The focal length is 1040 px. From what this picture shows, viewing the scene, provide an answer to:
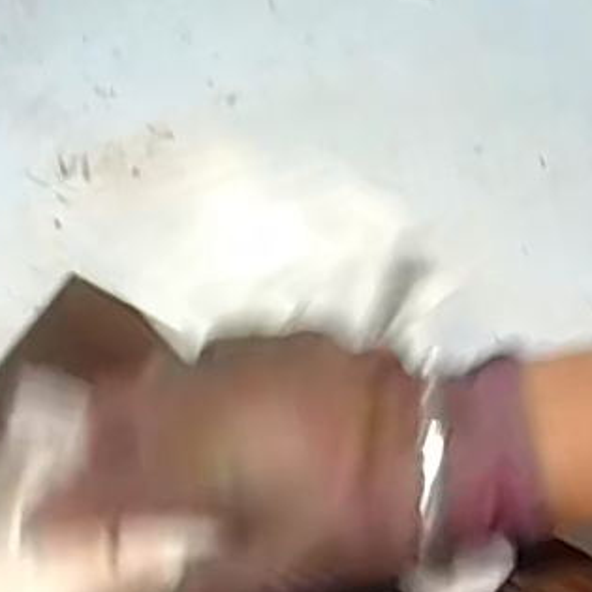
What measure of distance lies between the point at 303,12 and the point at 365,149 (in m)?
0.095

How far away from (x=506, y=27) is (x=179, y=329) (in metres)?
0.250

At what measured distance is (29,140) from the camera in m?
0.489

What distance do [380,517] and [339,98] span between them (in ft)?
0.868

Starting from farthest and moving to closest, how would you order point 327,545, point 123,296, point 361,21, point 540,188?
point 361,21, point 540,188, point 123,296, point 327,545

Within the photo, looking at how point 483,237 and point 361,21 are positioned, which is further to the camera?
point 361,21

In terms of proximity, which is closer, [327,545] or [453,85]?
[327,545]

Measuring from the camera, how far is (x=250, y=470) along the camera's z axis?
0.298 metres

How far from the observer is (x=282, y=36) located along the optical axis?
53.0 centimetres

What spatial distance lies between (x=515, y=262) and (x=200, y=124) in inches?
6.34

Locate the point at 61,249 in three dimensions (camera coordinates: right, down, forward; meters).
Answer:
(-0.103, -0.021, 0.463)

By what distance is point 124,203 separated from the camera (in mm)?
473

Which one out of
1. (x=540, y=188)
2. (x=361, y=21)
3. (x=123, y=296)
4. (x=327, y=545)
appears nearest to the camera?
(x=327, y=545)

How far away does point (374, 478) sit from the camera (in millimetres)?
298

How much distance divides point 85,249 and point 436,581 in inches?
8.37

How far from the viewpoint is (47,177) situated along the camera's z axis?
0.479 meters

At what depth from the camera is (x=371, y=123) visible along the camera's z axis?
0.500 meters

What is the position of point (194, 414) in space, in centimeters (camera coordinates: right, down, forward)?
(-3.0, 3.5, 30.8)

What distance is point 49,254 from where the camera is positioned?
1.514ft

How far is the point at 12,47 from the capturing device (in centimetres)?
51.5

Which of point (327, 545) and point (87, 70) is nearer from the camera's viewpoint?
point (327, 545)

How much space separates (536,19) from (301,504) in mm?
343

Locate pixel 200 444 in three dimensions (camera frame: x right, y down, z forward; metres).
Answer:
(-0.028, 0.043, 0.303)
